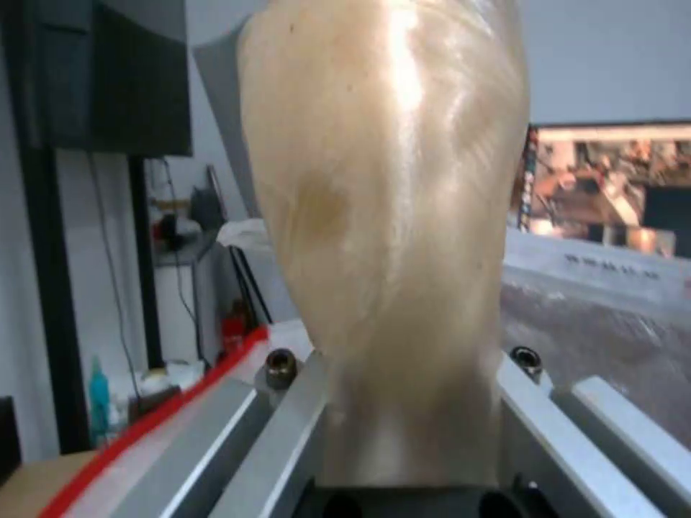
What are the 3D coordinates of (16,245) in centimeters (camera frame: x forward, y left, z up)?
(72.2, 69.7, 2.3)

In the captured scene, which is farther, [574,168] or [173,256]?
[173,256]

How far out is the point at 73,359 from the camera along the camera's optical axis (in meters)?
0.731

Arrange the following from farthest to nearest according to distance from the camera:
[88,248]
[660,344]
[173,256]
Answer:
[173,256] → [88,248] → [660,344]

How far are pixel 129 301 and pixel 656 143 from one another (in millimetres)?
1670

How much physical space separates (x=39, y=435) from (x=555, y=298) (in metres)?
1.059

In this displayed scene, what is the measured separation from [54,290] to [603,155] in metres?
1.451

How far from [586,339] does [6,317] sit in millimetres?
973

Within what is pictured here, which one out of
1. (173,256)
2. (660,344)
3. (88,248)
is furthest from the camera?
(173,256)

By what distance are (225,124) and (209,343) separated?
982 millimetres

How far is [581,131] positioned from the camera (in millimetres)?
1073

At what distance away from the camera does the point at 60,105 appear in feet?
2.154

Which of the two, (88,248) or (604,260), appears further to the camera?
(88,248)

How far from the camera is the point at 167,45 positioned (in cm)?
111.3

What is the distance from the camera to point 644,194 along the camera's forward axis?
100.3 cm

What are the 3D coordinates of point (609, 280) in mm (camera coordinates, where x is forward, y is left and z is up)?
(200, -152, -9)

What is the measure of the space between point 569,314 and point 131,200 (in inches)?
51.84

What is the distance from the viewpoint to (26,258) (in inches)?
29.40

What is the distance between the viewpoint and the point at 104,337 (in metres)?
1.011

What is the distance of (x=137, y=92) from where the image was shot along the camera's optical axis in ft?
2.974

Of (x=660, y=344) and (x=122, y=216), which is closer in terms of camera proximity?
(x=660, y=344)

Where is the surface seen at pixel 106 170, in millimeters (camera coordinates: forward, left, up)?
(1028, 720, 202)

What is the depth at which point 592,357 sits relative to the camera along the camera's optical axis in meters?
0.190
